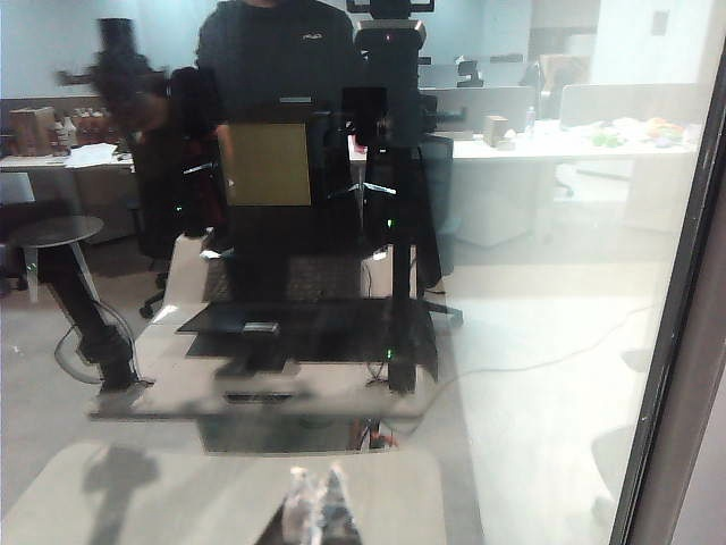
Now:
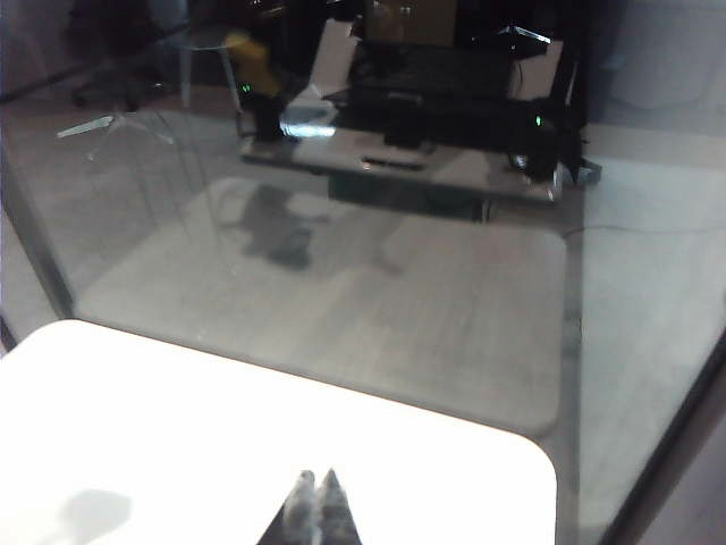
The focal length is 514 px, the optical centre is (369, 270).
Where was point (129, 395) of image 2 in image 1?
out of view
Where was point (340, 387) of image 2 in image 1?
out of view
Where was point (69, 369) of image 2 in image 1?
out of view
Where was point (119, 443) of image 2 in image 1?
out of view
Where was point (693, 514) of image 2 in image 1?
out of view
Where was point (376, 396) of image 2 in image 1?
out of view
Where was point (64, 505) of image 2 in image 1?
out of view
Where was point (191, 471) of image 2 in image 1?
out of view
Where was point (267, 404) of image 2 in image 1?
out of view
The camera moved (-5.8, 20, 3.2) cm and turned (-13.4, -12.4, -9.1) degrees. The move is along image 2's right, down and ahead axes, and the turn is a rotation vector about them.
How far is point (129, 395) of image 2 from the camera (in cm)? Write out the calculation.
In image 1: out of view, so can't triangulate
Depth: about 65.1 cm
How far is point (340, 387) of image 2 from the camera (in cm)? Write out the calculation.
In image 1: out of view, so can't triangulate
Depth: about 66.5 cm
